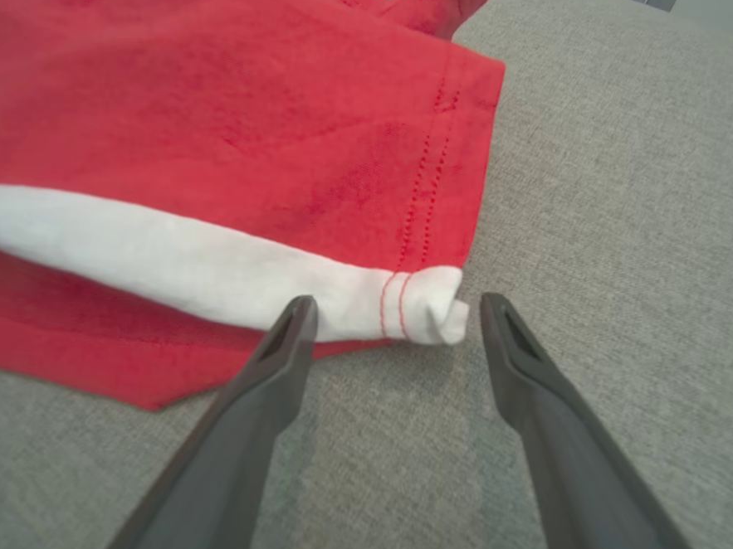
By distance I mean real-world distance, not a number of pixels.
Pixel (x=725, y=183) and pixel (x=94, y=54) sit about 22 centimetres from each other.
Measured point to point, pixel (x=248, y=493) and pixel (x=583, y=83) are 21 centimetres apart.
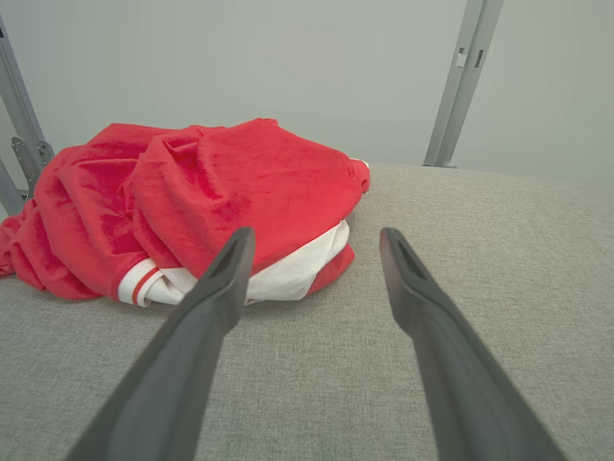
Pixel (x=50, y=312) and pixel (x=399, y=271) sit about 25 centimetres from each other.
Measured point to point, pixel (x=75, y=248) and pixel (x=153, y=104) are 62 centimetres apart.
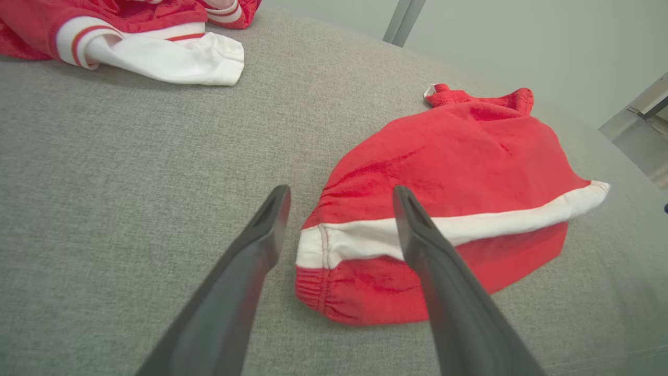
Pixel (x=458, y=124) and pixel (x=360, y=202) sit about 10 centimetres from each other.
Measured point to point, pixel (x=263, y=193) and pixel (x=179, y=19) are 18 centimetres apart.
